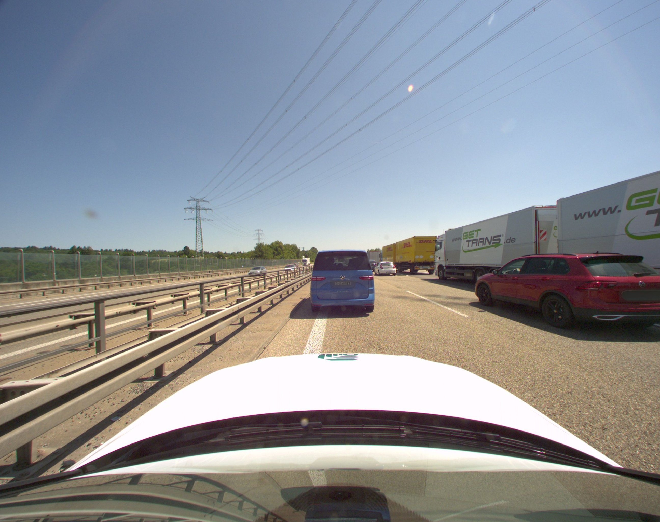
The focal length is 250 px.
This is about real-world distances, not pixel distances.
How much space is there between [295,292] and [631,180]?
11.7 m

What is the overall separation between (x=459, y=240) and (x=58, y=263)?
105ft

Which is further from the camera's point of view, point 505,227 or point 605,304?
point 505,227

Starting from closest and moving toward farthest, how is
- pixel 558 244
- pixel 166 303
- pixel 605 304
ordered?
1. pixel 605 304
2. pixel 166 303
3. pixel 558 244

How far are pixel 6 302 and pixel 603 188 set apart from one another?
3123 centimetres

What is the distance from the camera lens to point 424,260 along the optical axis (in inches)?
1027

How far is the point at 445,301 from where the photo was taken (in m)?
8.96

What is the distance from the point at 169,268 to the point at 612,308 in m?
41.5

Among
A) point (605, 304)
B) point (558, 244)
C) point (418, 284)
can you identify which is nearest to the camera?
point (605, 304)

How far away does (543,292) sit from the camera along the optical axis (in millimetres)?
5713

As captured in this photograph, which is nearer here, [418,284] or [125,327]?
[125,327]

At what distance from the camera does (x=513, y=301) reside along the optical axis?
673 cm

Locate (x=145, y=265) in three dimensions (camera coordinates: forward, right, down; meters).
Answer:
(30.66, -23.51, 0.70)

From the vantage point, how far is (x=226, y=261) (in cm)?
5289

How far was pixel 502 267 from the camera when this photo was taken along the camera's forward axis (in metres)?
7.40

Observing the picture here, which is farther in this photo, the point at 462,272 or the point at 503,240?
the point at 462,272

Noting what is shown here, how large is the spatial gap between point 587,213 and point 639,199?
1276 millimetres

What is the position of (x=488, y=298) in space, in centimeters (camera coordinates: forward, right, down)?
(789, 492, 122)

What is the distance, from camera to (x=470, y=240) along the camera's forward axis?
581 inches

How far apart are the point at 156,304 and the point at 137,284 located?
29.9m

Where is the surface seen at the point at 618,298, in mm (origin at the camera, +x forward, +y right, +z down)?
(4673, 5362, 718)

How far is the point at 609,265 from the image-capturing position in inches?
195

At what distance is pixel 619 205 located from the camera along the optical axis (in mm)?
6979
